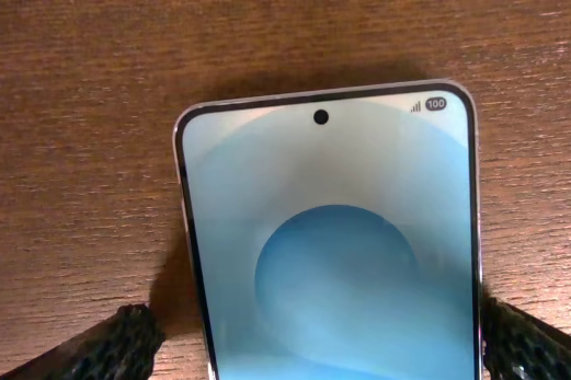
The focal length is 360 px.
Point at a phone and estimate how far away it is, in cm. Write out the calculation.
Position in the image: (329, 173)
Edge pixels: (189, 244), (477, 235)
Size in pixels = √((477 − 189)² + (244 − 235)²) = 288 px
Actual size ≈ 7.1 cm
Distance = focal length × actual size / size in pixels = 360 × 7.1 / 288 = 8.9 cm
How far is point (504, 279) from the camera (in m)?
0.100
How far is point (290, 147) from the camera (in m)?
0.085
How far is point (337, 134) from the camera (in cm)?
8.5
